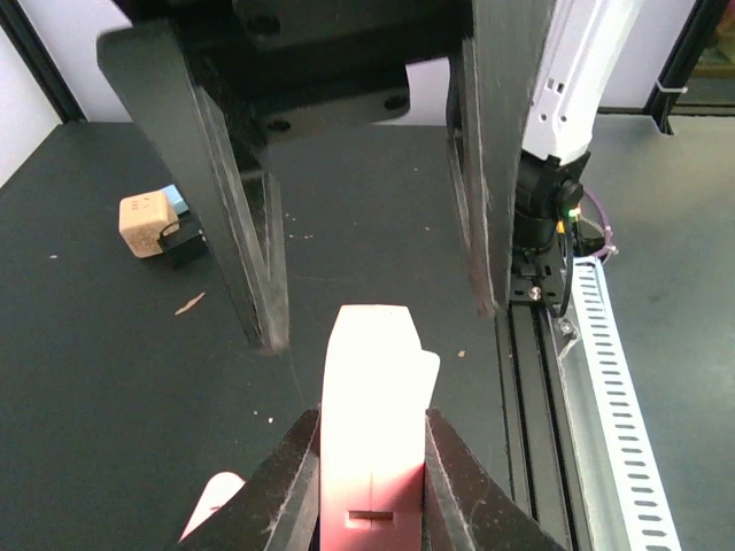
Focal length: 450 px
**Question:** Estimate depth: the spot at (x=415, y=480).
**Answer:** around 2.8 inches

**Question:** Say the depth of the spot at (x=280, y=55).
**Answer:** around 4.9 inches

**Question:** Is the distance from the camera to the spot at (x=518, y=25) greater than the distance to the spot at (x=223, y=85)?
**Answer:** no

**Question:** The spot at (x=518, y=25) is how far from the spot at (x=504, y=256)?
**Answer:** around 2.0 inches

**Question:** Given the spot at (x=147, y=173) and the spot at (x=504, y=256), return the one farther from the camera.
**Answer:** the spot at (x=147, y=173)

